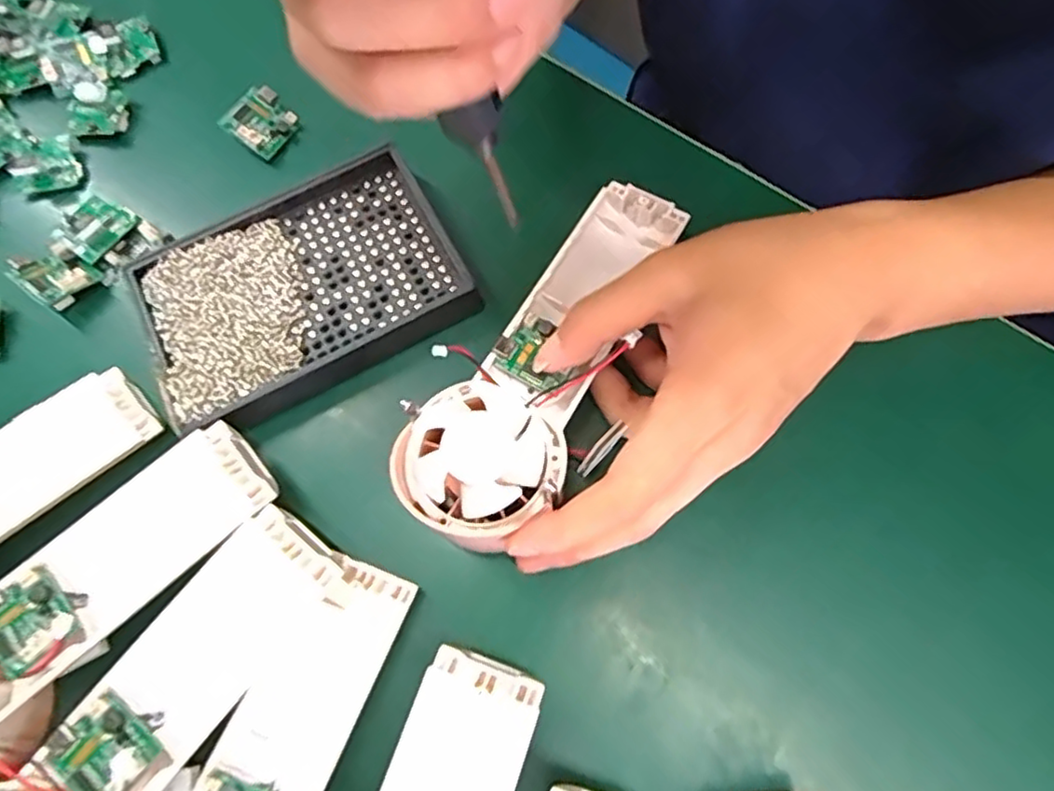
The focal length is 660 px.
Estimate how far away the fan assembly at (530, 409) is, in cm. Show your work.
Opposite edges: (624, 182), (453, 544)
Actual size: about 16.7 cm
Apparent size = sqrt((624 - 453)^2 + (544 - 182)^2) = 400 px
Depth = focal length * actual size / apparent size = 660 * 16.7 / 400 = 27.6 cm
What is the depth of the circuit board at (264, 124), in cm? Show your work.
Opposite edges: (236, 101), (288, 143)
Actual size: about 3.5 cm
Apparent size = sqrt((288 - 236)^2 + (143 - 101)^2) = 67 px
Depth = focal length * actual size / apparent size = 660 * 3.5 / 67 = 34.5 cm
